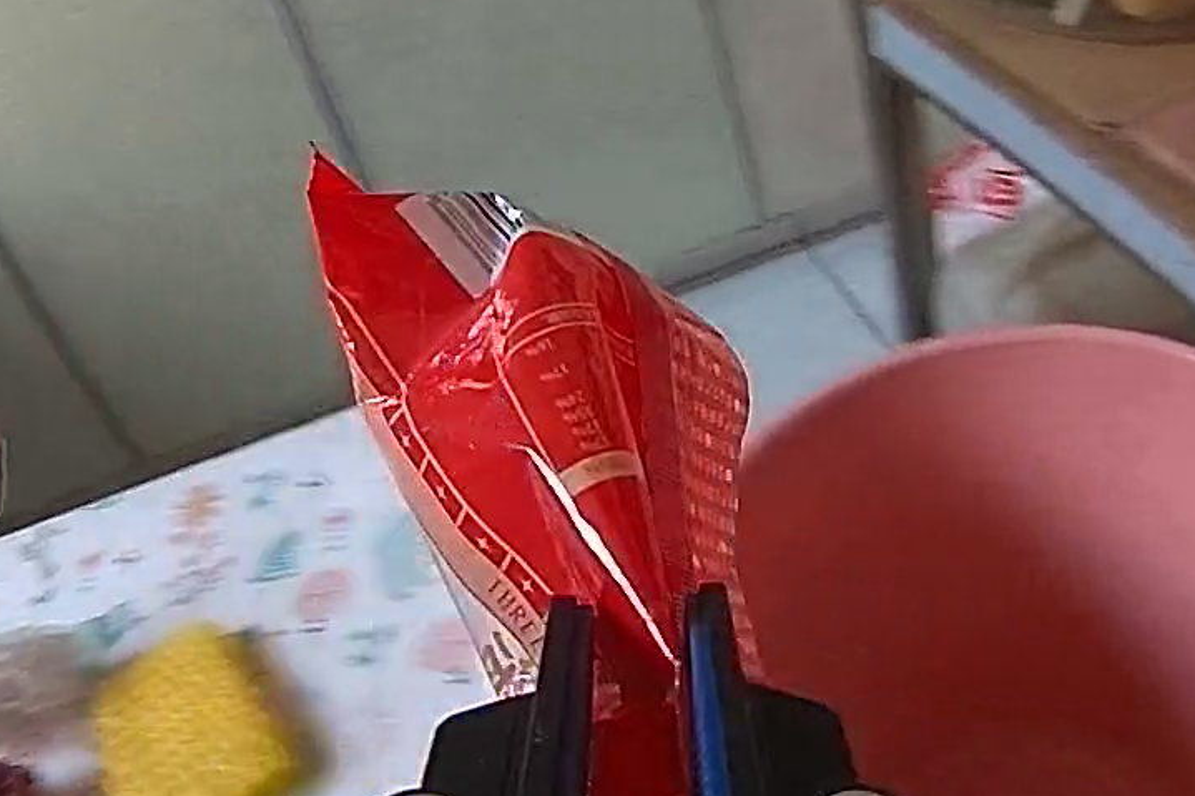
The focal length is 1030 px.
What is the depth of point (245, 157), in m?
0.968
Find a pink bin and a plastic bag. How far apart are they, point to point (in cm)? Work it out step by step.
Pink bin: at (1094, 594), depth ≈ 37.6 cm
Plastic bag: at (559, 421), depth ≈ 13.2 cm
Gap in the image plane ≈ 21.3 cm
Depth gap = 37.6 − 13.2 = 24.4 cm
Total distance = √(gap in the image plane² + depth gap²) = √(21.3² + 24.4²) = 32.4 cm
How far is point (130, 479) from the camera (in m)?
1.149
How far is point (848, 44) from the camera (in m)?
1.068
